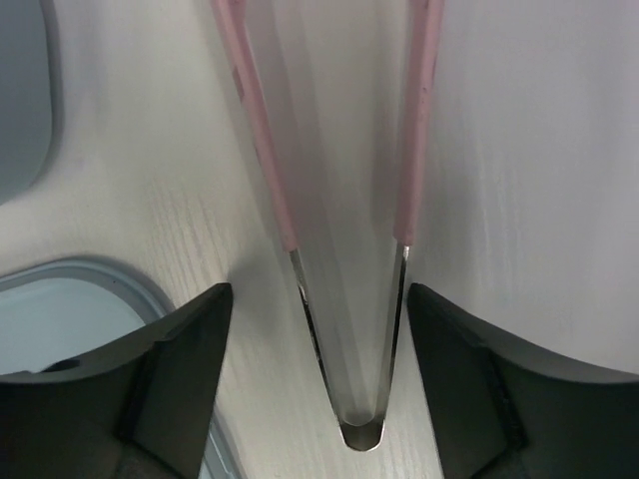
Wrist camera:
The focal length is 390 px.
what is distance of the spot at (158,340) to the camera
about 3.6 inches

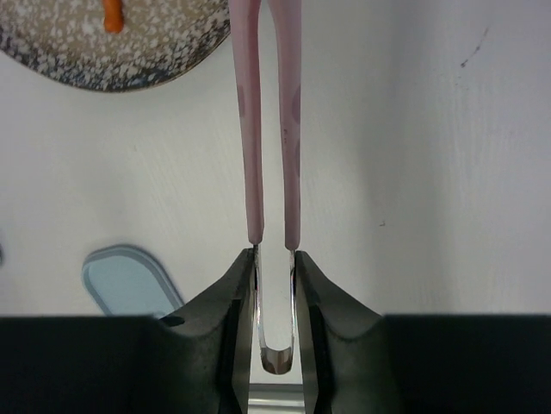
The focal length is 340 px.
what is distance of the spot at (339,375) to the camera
about 2.1 inches

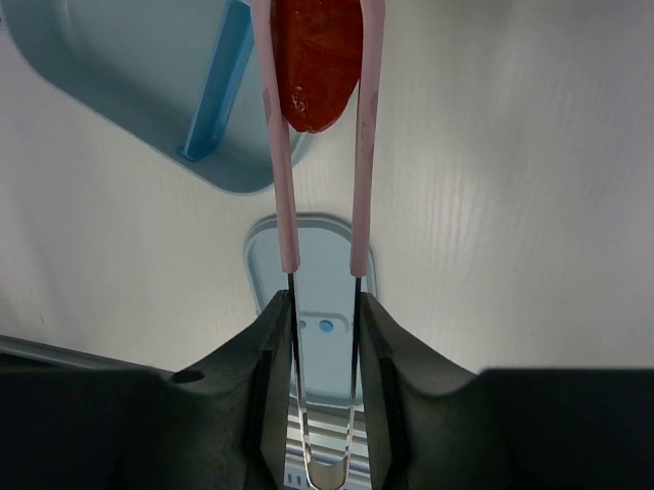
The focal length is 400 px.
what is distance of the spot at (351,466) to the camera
about 16.1 inches

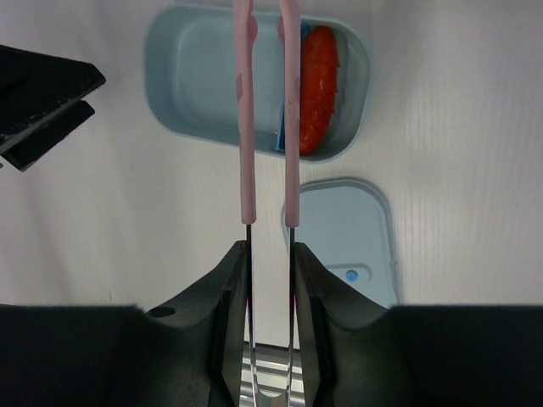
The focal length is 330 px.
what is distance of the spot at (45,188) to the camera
about 16.7 inches

